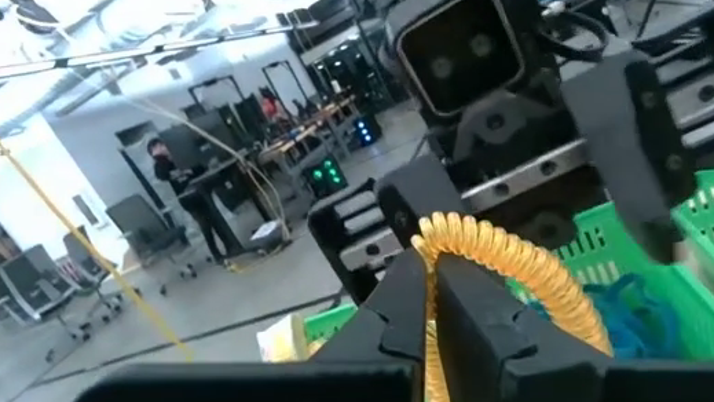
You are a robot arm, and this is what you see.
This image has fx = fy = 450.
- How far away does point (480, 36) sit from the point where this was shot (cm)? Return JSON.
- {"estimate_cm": 17.4}
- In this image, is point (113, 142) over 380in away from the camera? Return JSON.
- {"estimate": false}
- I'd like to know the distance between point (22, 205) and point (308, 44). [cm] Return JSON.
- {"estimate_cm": 368.0}
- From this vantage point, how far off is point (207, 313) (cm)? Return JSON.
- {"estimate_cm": 376.7}
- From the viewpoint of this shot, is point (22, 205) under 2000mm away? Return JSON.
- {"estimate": false}
